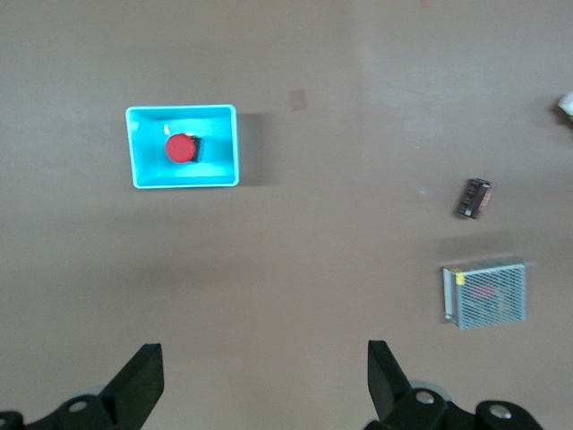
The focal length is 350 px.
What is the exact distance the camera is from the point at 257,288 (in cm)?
58.6

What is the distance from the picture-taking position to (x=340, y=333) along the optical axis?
60.6cm

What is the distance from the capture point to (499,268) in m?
0.56

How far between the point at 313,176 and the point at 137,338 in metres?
0.41

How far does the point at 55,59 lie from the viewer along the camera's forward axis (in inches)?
20.05

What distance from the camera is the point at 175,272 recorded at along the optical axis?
578 mm

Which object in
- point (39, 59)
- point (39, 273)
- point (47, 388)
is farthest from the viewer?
point (47, 388)

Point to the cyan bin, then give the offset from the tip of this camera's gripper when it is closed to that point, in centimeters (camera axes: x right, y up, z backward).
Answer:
(183, 184), offset (-13.8, 11.1, -32.4)

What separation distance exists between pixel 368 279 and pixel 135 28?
0.53 m

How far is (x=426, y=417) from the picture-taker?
95mm

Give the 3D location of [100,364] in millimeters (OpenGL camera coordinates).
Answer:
(-333, -257, -608)

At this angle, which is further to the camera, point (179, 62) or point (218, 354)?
point (218, 354)

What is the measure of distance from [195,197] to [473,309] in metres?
0.49

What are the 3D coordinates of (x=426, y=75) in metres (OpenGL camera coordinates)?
(0.209, 0.218, -0.524)

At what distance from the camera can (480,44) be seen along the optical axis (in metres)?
0.52

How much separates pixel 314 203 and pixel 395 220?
0.445ft

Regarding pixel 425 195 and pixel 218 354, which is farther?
pixel 218 354

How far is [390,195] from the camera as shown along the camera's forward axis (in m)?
0.56
